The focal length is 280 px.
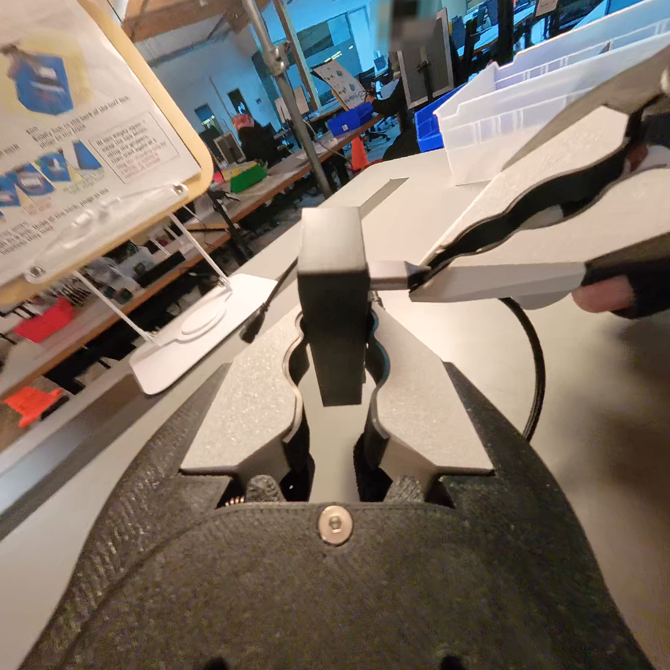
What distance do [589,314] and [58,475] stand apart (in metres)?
0.516

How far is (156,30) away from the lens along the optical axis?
4935mm

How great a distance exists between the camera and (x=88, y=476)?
28.3cm

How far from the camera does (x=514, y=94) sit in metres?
0.311

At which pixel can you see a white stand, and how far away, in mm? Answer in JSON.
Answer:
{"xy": [203, 326], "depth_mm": 404}

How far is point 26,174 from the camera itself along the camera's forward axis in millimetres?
314

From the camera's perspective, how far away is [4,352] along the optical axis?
14.131 ft

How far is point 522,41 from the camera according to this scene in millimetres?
3288

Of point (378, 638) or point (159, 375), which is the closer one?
point (378, 638)

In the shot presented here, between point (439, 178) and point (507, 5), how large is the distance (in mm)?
1118

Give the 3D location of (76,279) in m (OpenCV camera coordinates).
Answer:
(-1.633, -0.351, 1.773)

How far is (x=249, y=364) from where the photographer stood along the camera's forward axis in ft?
0.308

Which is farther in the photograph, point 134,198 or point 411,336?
point 134,198

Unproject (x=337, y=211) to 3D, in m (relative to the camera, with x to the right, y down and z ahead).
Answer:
(0.001, -0.050, 0.114)

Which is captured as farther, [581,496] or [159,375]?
[159,375]

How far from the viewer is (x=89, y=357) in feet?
4.519

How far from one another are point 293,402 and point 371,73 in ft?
18.817

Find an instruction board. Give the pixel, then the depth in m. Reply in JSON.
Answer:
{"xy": [90, 145], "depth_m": 0.338}

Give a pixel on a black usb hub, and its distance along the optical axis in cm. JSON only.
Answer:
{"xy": [332, 290], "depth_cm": 9.7}

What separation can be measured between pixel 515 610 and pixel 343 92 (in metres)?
3.147
